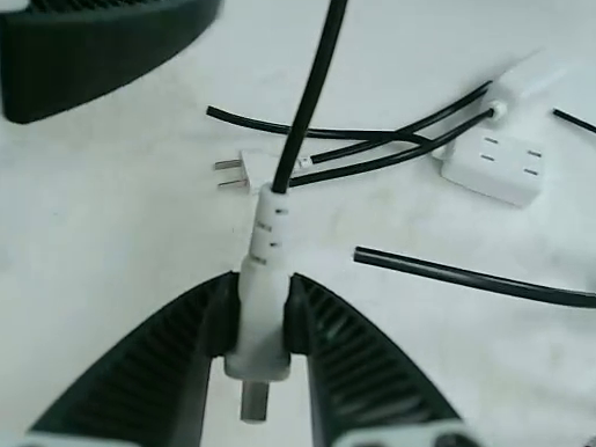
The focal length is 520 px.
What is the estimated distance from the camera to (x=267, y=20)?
0.363m

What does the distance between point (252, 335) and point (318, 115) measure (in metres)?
0.215

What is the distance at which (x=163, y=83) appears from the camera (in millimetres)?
333

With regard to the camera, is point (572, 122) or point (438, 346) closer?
point (438, 346)

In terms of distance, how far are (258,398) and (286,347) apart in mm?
18

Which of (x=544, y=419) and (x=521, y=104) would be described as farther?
(x=521, y=104)

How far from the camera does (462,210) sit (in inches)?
11.35

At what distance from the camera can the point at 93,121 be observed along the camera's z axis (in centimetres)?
31.5

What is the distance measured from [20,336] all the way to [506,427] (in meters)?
0.226

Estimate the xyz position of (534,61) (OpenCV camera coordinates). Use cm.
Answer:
(13.3, -9.2, 30.6)

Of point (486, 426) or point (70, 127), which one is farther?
point (70, 127)

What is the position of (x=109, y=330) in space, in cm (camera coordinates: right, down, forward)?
(-9.1, 5.2, 25.2)

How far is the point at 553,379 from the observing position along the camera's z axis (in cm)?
24.8

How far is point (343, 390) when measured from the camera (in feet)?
0.304

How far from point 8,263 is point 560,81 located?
31.4 cm

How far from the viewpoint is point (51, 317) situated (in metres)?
0.254

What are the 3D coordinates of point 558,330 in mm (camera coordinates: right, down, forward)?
(122, 50, 259)

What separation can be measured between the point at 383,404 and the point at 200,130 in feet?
0.827

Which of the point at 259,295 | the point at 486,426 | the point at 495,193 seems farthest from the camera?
the point at 495,193

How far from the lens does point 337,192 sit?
29.3cm

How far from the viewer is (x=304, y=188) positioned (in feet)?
0.966

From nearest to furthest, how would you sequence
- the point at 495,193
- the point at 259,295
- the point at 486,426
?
the point at 259,295
the point at 486,426
the point at 495,193

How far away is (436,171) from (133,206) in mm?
170
